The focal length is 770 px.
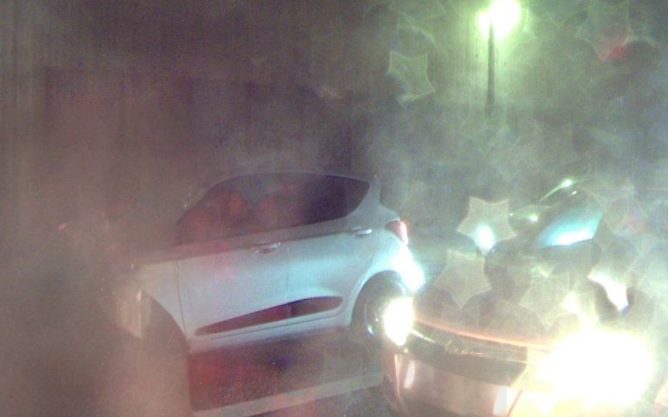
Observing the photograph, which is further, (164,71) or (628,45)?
(628,45)

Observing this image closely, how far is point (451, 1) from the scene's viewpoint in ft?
50.6

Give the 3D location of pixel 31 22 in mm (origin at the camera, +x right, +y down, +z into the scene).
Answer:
(-4065, -2437, 10674)

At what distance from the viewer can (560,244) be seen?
16.5 feet

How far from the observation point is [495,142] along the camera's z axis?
53.6 feet

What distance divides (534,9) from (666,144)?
5.66 m

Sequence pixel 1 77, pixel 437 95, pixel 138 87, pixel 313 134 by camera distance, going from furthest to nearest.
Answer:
1. pixel 437 95
2. pixel 313 134
3. pixel 138 87
4. pixel 1 77

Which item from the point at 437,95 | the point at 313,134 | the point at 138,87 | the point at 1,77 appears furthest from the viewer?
the point at 437,95

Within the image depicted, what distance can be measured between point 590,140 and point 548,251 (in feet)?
50.1

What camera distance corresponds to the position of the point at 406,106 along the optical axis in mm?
14860

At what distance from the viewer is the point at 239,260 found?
18.4ft

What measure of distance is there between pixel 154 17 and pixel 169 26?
259 mm

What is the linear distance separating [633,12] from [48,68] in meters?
15.3

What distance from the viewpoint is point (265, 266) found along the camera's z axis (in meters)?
5.74

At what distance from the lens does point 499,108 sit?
16555 mm

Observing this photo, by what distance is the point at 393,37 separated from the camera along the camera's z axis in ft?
47.7

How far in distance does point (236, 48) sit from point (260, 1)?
2.99ft

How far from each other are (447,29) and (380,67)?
1.99 m

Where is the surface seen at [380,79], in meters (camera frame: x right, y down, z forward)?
(0.90, -2.34, 14.43)

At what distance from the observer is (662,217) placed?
530 cm

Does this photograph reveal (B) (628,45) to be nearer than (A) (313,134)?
No

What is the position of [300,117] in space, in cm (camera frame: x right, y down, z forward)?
(-56, -153, 1338)
